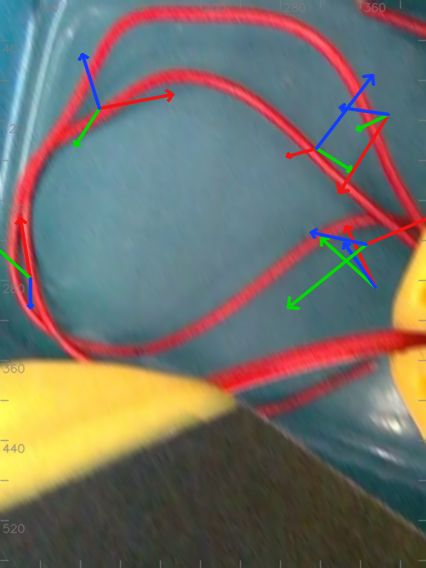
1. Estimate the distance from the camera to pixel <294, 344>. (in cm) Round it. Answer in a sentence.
The depth of pixel <294, 344> is 22 centimeters.
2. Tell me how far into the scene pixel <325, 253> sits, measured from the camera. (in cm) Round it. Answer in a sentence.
Measured from the camera, pixel <325, 253> is 21 centimeters away.
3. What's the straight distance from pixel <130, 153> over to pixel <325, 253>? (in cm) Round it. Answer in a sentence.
distance from pixel <130, 153> to pixel <325, 253> is roughly 7 centimeters
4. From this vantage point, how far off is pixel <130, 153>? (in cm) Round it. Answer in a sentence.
The distance from the camera to pixel <130, 153> comes out to 22 centimeters.
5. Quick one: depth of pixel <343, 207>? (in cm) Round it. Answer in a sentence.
From the viewpoint of this photo, pixel <343, 207> is 20 centimeters away.
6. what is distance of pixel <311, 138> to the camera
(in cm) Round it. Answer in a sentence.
Measured from the camera, pixel <311, 138> is 20 centimeters away.
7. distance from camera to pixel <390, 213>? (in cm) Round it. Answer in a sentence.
The distance from the camera to pixel <390, 213> comes out to 20 centimeters.
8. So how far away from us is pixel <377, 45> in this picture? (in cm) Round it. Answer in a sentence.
The estimated depth of pixel <377, 45> from the camera is 19 centimeters.
